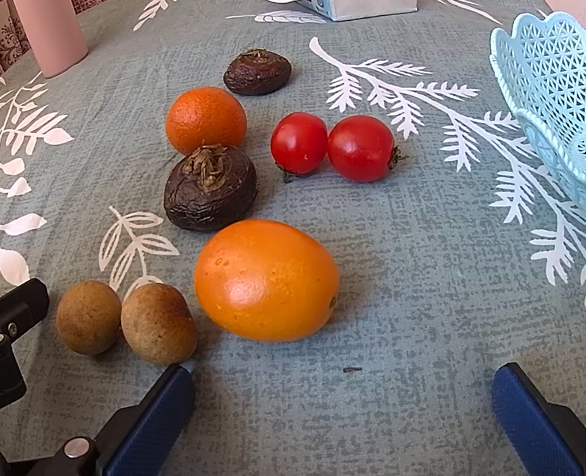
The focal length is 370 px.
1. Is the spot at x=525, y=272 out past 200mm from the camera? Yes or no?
No.
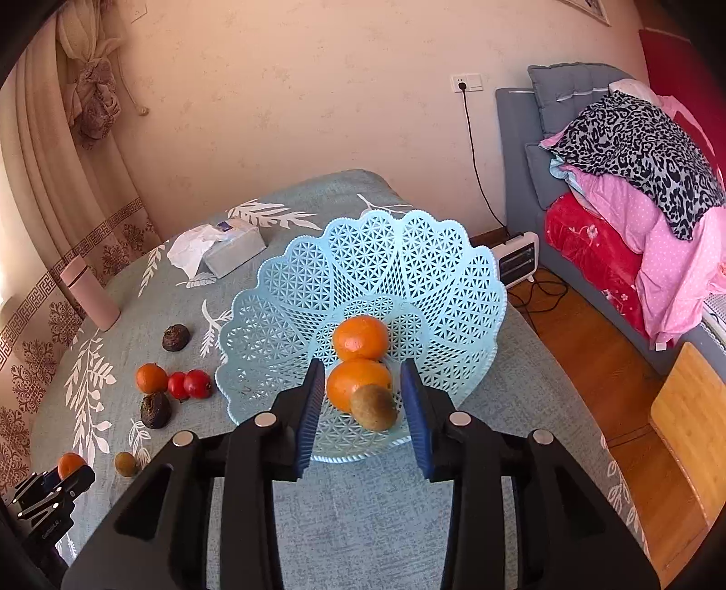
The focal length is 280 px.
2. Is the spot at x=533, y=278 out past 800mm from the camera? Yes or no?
Yes.
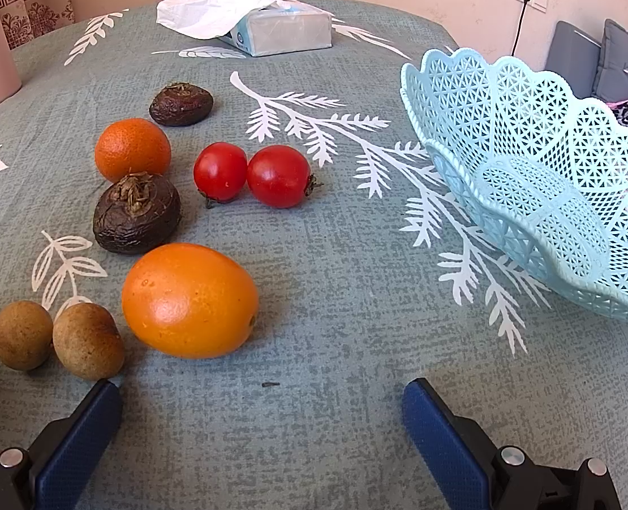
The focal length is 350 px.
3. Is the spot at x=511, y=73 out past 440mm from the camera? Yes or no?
No.
